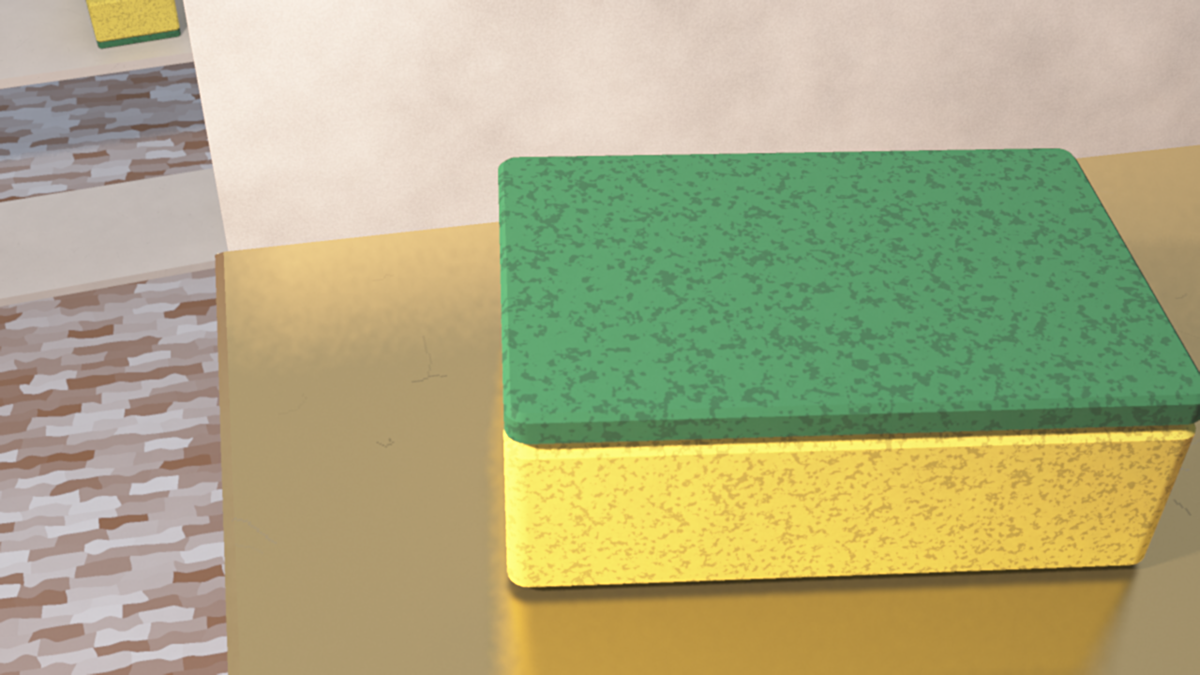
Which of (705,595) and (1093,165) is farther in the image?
(1093,165)

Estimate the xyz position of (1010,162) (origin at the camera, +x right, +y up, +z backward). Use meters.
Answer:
(0.071, 0.030, -0.247)

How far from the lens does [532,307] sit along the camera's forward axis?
21.4cm

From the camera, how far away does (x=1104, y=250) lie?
22.8 cm

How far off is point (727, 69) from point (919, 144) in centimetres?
8.5

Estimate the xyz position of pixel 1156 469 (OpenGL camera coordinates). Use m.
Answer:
(0.082, -0.019, -0.211)

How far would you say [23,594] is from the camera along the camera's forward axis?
1011 millimetres

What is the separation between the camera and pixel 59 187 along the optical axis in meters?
1.390

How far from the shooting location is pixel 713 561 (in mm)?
217

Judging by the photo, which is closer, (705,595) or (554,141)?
(705,595)

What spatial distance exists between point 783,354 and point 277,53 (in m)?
0.281

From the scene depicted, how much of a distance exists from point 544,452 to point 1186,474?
11.6 centimetres

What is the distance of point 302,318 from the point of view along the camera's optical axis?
0.882 ft

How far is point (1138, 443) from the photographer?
0.207 metres

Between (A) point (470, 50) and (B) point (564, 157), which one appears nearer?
(B) point (564, 157)

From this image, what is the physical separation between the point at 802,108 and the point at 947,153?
0.833 ft

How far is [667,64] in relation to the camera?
0.474 metres
